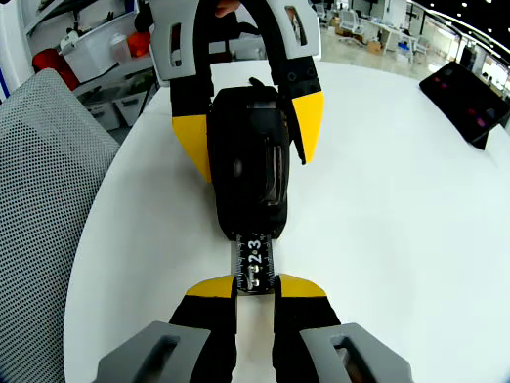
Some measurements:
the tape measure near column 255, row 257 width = 0.022 m
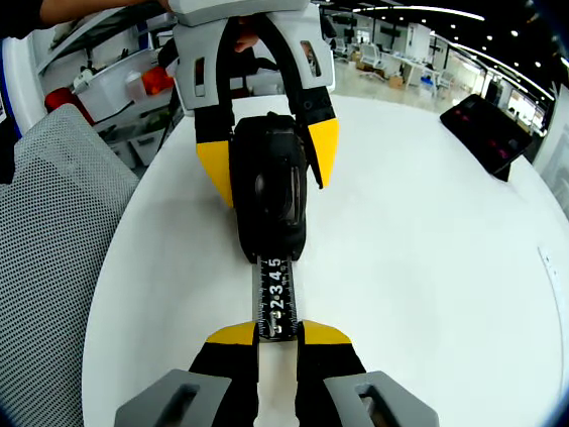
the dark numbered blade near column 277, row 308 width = 0.021 m
